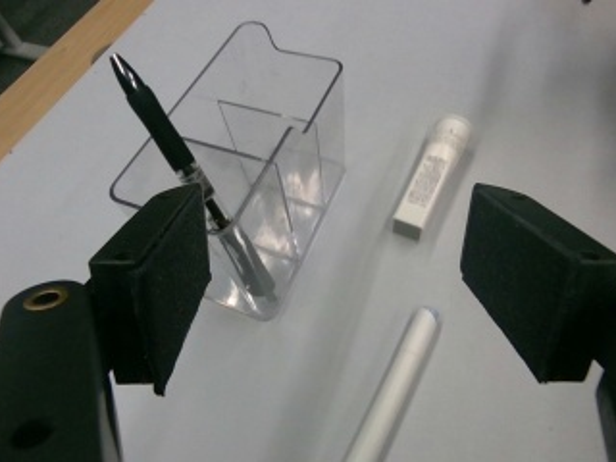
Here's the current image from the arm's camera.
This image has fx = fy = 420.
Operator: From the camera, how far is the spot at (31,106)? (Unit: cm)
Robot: About 40.5 cm.
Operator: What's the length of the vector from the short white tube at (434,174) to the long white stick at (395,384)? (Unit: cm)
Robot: Just about 12.9 cm.
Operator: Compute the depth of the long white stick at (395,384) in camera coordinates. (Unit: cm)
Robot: Depth: 21.2 cm.
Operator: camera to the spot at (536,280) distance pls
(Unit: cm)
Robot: Close to 8.0 cm.
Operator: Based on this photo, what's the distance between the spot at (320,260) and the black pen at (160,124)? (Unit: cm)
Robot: Looks like 12.8 cm.
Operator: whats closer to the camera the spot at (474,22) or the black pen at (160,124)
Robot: The black pen at (160,124) is closer to the camera.
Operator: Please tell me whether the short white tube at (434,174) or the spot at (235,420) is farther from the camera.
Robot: The short white tube at (434,174) is the farther one.
